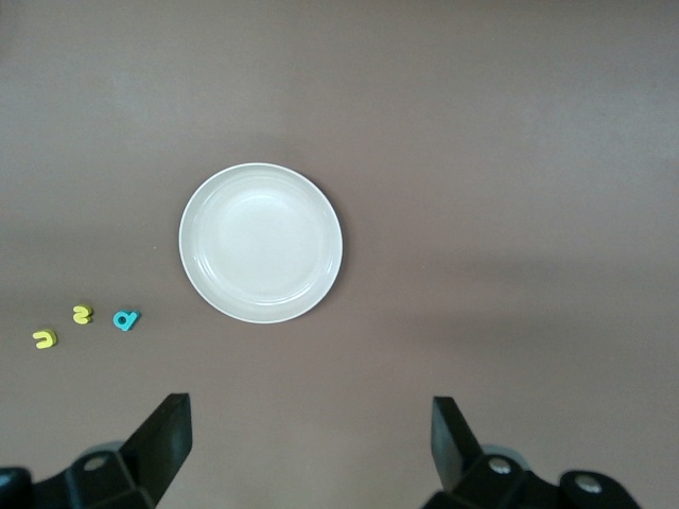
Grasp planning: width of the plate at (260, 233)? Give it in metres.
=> approximately 0.198 meters
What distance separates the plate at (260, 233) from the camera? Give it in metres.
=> approximately 0.514 meters
